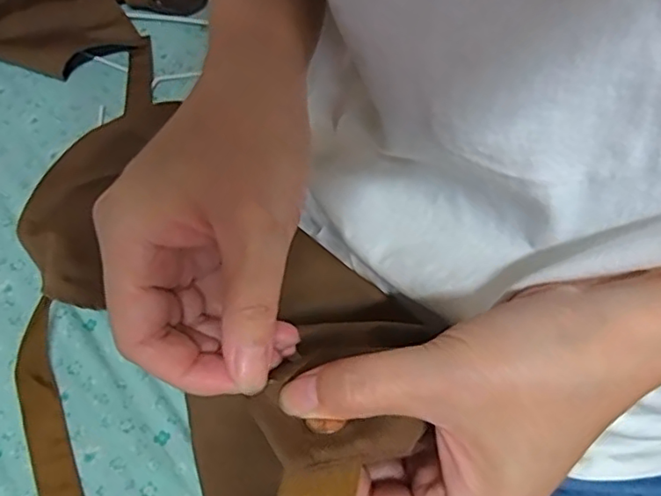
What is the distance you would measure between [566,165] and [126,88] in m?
0.52

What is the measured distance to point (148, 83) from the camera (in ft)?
2.08

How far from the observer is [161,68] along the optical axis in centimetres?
66.0

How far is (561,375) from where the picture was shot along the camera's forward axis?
17.9cm

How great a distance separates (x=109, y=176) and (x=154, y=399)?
0.19 m

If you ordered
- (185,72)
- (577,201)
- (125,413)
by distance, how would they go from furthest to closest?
1. (185,72)
2. (125,413)
3. (577,201)

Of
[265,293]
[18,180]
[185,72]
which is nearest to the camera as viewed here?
[265,293]

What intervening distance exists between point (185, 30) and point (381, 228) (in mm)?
492

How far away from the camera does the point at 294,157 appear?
206 millimetres

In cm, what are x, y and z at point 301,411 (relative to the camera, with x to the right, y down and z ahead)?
(-1.0, 5.6, 20.1)

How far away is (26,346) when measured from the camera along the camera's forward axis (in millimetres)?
441

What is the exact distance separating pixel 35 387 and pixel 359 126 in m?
0.32

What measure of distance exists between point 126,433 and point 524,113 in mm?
372

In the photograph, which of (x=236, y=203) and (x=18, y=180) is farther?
(x=18, y=180)

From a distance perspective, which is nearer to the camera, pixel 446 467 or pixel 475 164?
pixel 446 467

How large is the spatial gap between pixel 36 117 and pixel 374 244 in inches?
18.72

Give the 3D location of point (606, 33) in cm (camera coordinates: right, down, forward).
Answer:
(8.2, -6.3, 18.2)

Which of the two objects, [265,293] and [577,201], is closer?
[265,293]

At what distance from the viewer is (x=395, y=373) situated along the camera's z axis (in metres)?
0.19

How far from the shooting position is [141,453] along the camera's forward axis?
0.43 m

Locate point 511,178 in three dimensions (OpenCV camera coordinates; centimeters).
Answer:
(6.8, -2.6, 22.8)

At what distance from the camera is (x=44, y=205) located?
0.48 metres

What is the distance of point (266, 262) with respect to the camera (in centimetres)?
20.1
